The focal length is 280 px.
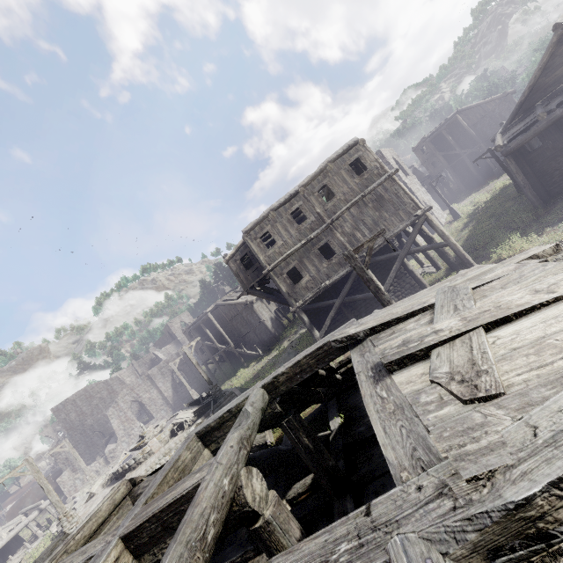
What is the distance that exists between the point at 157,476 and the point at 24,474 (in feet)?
54.7

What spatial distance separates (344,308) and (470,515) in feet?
58.5

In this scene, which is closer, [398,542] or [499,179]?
[398,542]

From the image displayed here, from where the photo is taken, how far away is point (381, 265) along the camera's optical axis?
18547 mm

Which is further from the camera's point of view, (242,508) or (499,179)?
(499,179)

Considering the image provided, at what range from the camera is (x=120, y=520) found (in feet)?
20.8

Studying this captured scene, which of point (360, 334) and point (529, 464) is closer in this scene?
point (529, 464)

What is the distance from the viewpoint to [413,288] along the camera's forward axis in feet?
60.1

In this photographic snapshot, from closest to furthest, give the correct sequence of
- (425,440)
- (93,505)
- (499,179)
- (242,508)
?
(425,440), (242,508), (93,505), (499,179)

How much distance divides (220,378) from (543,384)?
45854 mm

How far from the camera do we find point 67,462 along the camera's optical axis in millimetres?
37719

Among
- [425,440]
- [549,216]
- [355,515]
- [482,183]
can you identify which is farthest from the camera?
[482,183]

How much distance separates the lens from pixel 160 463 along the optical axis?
17.2 metres

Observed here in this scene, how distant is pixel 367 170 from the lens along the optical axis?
16.4 m

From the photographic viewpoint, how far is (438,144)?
43688mm

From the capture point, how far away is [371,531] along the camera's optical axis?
1502 millimetres

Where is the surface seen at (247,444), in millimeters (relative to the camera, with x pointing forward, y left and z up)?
(4445, 535, -2577)

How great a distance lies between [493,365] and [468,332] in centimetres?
74

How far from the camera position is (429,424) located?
189 centimetres

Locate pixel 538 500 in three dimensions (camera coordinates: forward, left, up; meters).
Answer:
(1.16, -1.06, -0.90)

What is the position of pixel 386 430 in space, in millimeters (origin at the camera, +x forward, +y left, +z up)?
(2158, -806, -1143)

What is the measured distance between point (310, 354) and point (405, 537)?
462cm

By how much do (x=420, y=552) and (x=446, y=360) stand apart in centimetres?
158
